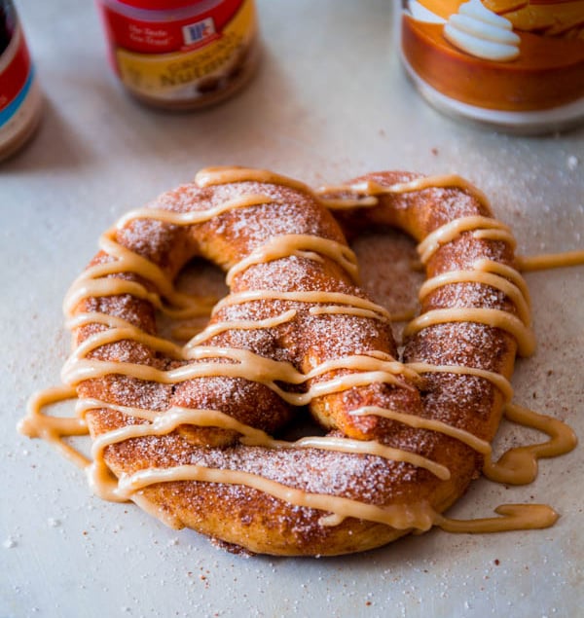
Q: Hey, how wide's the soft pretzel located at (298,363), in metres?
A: 0.135 metres
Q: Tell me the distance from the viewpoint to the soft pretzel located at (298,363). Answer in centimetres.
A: 36.6 centimetres
